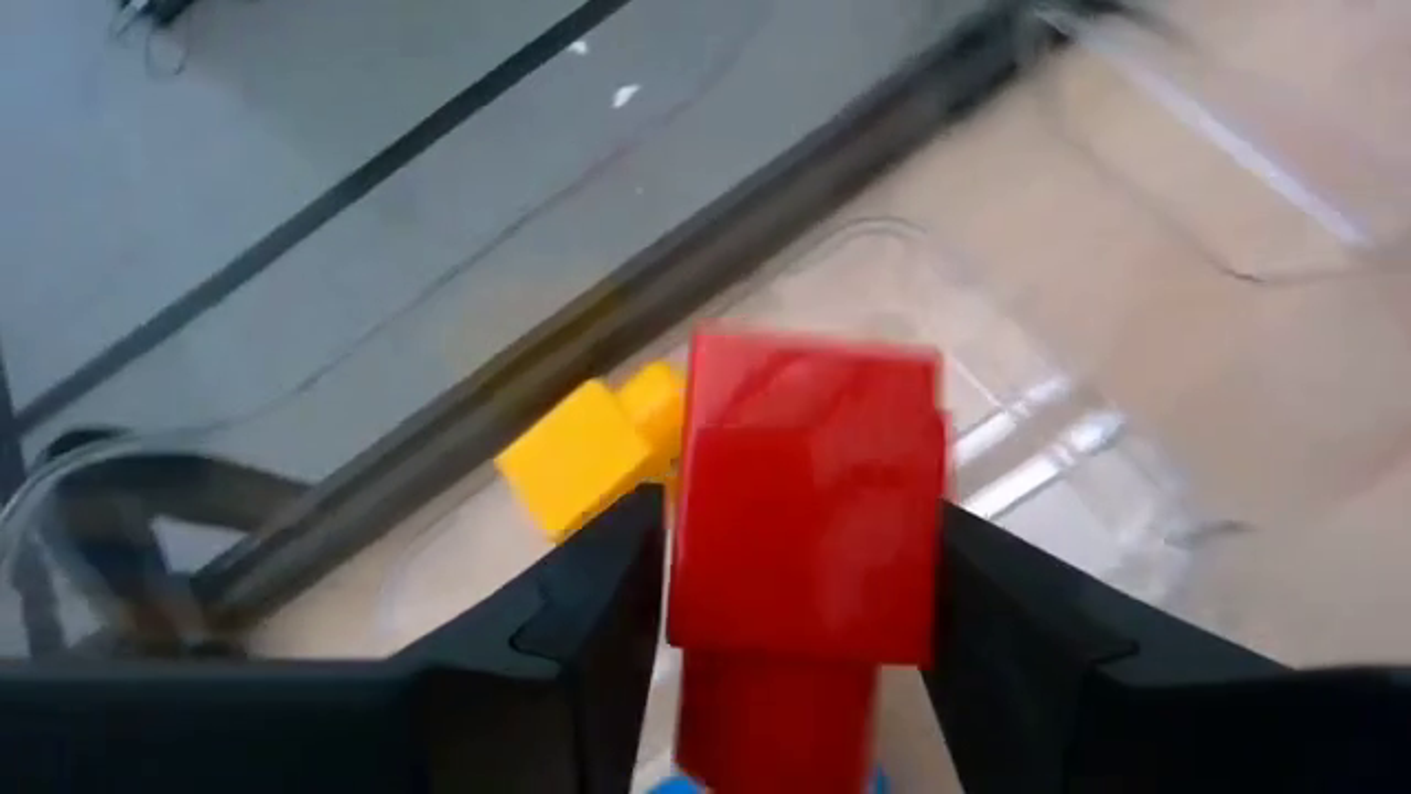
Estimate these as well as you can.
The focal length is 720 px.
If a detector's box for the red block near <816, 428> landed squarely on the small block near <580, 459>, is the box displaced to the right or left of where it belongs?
Left.
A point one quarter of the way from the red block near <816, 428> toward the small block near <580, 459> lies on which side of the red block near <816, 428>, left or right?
Left.
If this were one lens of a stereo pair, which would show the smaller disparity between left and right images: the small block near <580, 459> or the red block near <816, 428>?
The small block.
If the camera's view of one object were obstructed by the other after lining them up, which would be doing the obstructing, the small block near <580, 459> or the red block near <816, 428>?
The red block.
